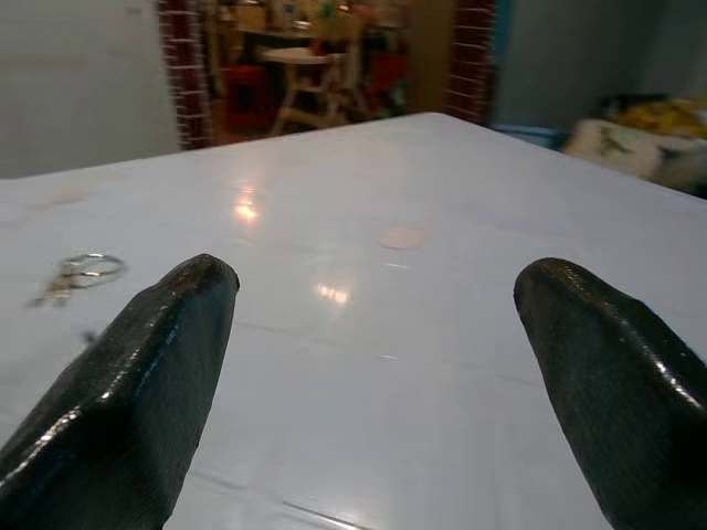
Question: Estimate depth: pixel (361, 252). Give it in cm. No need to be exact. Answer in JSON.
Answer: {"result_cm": 41}

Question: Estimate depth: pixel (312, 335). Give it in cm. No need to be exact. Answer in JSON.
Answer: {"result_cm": 31}

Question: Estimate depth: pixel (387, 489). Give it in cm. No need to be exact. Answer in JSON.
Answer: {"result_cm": 21}

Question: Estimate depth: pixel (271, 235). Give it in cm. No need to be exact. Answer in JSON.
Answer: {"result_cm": 44}

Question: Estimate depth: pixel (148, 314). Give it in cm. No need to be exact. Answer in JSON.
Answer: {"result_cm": 7}

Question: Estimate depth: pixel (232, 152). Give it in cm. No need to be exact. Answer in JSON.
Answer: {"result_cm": 77}

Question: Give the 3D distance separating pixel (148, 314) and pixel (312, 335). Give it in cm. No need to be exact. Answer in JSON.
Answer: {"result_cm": 24}

